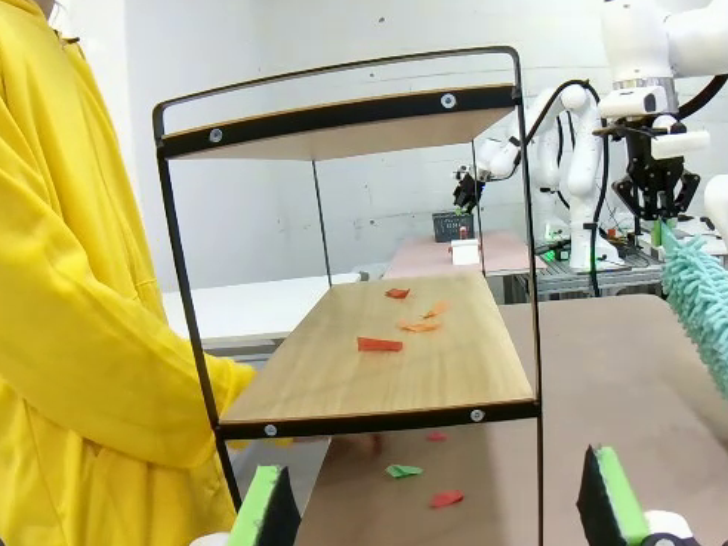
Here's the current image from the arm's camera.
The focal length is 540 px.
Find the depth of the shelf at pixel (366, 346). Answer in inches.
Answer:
about 16.9 in
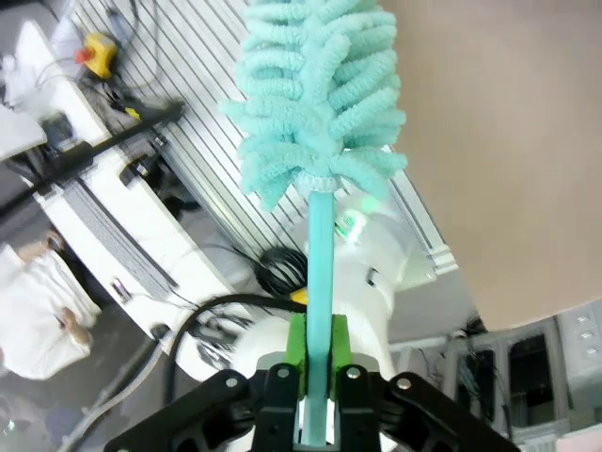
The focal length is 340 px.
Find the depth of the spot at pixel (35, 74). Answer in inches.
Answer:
about 23.8 in
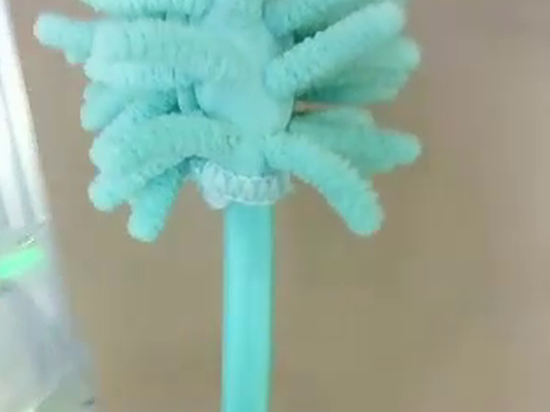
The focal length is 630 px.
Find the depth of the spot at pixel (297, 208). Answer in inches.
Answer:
about 14.0 in
